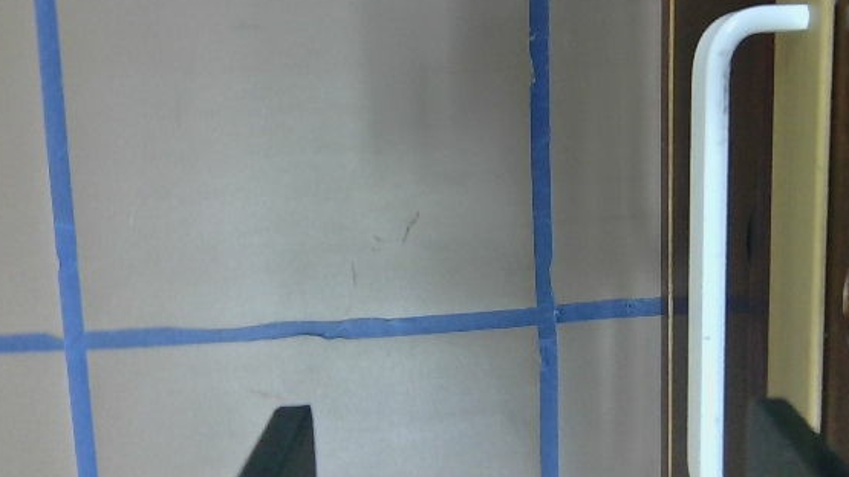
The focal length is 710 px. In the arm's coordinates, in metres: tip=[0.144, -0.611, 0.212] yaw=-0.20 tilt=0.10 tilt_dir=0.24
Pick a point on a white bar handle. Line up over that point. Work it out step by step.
White bar handle: pixel (704, 320)
Going straight down, the gripper lands at: (462, 246)
Error right in the image ~ 0.065 m
Error up in the image ~ 0.003 m
Image right, in the arm's axes = (cos(yaw), sin(yaw)) = (cos(-0.20), sin(-0.20)) = (0.980, -0.199)
Image up, in the arm's axes = (-sin(yaw), cos(yaw)) = (0.199, 0.980)
Move = error right * image right + error up * image up = 0.065 * (0.980, -0.199) + 0.003 * (0.199, 0.980) = (0.064, -0.010) m
Goal = tip + move = (0.144, -0.611) + (0.064, -0.010) = (0.208, -0.621) m
Length of the move = sqrt(0.064**2 + (-0.010)**2) = 0.065 m
Lined up already (within 0.02 m)? 0.065 >= 0.02, so no
